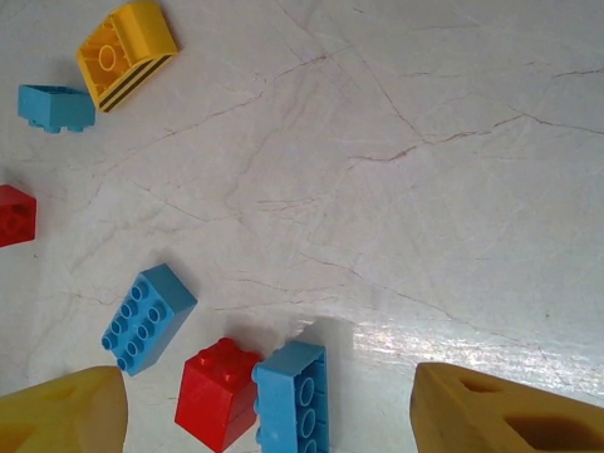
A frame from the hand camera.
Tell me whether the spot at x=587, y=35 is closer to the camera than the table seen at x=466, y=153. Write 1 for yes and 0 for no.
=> 1
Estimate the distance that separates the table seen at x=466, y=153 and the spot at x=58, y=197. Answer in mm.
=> 265 mm
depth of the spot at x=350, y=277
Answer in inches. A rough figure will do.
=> 9 in
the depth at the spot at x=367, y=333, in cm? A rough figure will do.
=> 23 cm
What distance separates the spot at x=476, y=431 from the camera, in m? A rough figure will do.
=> 0.07 m
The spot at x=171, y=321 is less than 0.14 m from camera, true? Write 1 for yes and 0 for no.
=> 0
